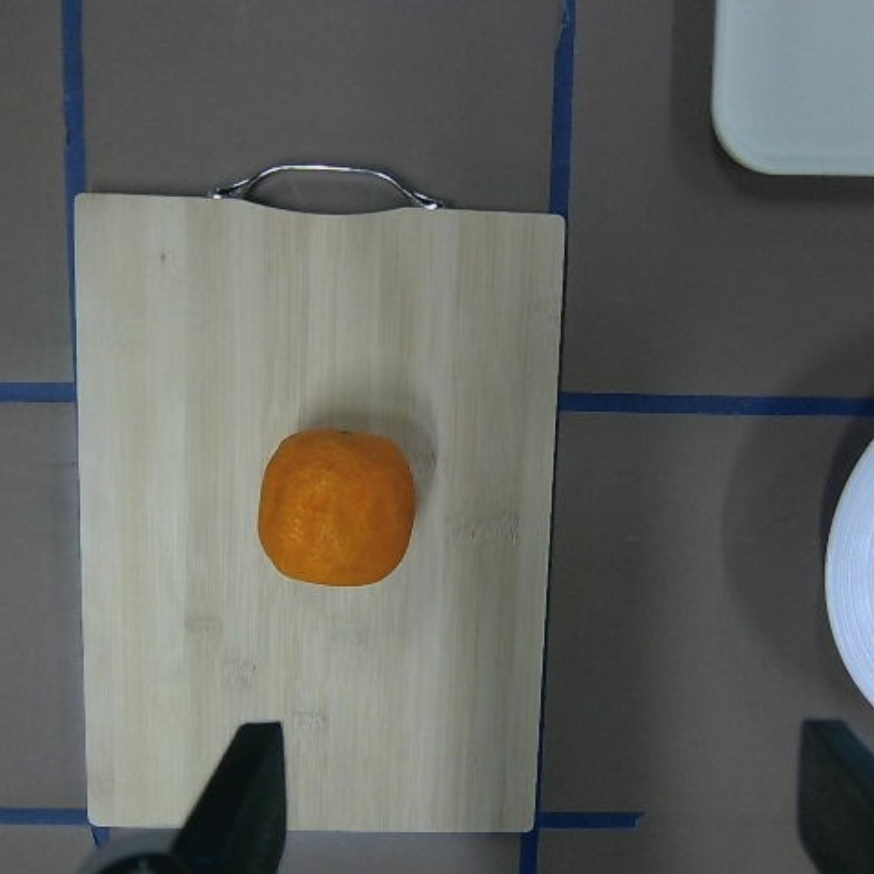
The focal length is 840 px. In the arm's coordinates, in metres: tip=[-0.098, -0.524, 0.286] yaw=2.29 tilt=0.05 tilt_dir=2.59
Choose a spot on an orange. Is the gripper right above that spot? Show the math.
Orange: at (337, 508)
Spot straight below the gripper: (473, 495)
Offset right in the image ≈ -0.062 m
Offset up in the image ≈ 0.008 m
Image right, in the arm's axes = (cos(yaw), sin(yaw)) = (cos(2.29), sin(2.29)) = (-0.659, 0.752)
Image up, in the arm's axes = (-sin(yaw), cos(yaw)) = (-0.752, -0.659)
Move = offset right × image right + offset up × image up = -0.062 × (-0.659, 0.752) + 0.008 × (-0.752, -0.659) = (0.035, -0.052) m
Target = tip + move = (-0.098, -0.524) + (0.035, -0.052) = (-0.063, -0.576) m
Length of the move = √(0.035² + (-0.052)²) = 0.063 m
Lined up (within 0.02 m)? 0.063 ≥ 0.02, so no
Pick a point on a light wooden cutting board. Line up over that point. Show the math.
Light wooden cutting board: at (239, 326)
Spot straight below the gripper: (473, 495)
Offset right in the image ≈ -0.117 m
Offset up in the image ≈ 0.091 m
Image right, in the arm's axes = (cos(yaw), sin(yaw)) = (cos(2.29), sin(2.29)) = (-0.659, 0.752)
Image up, in the arm's axes = (-sin(yaw), cos(yaw)) = (-0.752, -0.659)
Move = offset right × image right + offset up × image up = -0.117 × (-0.659, 0.752) + 0.091 × (-0.752, -0.659) = (0.009, -0.148) m
Target = tip + move = (-0.098, -0.524) + (0.009, -0.148) = (-0.089, -0.672) m
Length of the move = √(0.009² + (-0.148)²) = 0.148 m
Lined up to begin with (within 0.02 m)? 0.148 ≥ 0.02, so no
